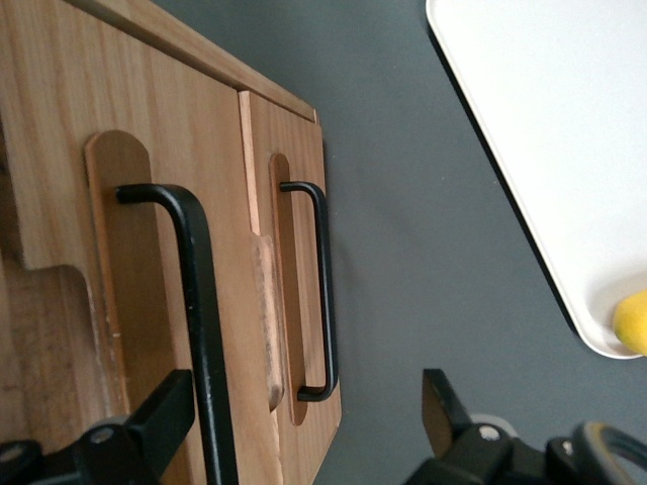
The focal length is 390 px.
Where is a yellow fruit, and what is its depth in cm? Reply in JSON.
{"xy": [630, 317], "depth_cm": 31.4}
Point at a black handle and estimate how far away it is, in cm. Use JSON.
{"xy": [313, 394], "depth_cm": 29.7}
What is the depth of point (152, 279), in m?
0.161
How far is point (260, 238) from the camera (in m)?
0.262
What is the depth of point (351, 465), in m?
0.453
